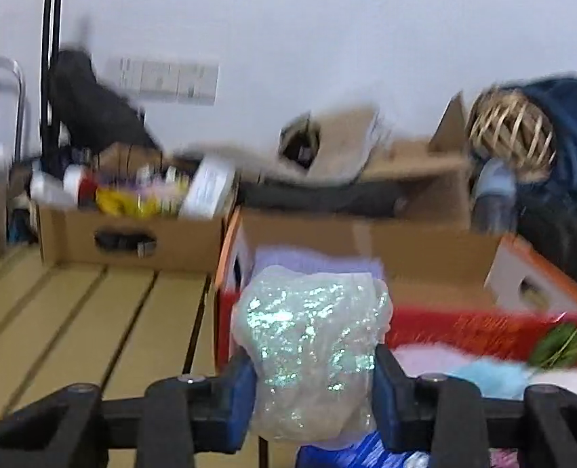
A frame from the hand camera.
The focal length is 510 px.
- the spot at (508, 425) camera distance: 0.092 m
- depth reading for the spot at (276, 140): 1.098 m
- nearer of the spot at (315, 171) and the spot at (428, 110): the spot at (315, 171)
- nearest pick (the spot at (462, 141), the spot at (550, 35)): the spot at (462, 141)
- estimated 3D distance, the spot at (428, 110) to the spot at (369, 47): 0.193 m
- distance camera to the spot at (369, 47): 1.044 m
